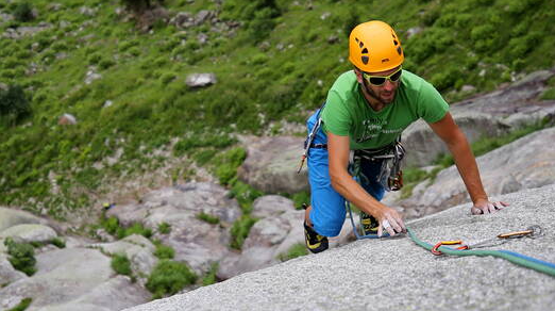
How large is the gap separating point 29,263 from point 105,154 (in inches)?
311

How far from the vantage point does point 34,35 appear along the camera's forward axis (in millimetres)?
28130

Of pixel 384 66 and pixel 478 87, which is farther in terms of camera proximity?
pixel 478 87

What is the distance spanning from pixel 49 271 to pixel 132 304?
2.55 m

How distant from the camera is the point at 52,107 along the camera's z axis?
20.8 metres

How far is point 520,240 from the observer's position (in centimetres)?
412

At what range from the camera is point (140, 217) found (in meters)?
13.5

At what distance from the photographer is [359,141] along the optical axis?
17.4 ft

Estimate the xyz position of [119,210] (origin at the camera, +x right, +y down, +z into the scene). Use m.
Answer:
(-5.28, 1.78, 14.64)

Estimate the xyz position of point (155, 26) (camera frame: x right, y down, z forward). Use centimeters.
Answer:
(-746, -786, 2585)

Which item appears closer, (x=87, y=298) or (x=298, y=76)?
(x=87, y=298)

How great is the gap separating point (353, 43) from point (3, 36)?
32.1 metres

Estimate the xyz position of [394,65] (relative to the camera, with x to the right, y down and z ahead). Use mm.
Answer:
(1073, -873, 4404)

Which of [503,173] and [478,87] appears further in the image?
[478,87]

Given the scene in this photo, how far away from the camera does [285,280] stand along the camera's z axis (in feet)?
14.8

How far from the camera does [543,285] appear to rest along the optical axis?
302 cm

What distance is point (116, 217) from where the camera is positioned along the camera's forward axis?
14.1 metres

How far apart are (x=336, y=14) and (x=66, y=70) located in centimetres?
1534

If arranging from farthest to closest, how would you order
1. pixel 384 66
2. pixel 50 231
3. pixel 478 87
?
1. pixel 478 87
2. pixel 50 231
3. pixel 384 66

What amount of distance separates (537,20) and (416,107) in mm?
12014

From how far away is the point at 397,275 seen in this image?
3.89m

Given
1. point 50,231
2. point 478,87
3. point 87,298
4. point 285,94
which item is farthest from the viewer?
point 285,94

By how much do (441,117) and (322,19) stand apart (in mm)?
16625
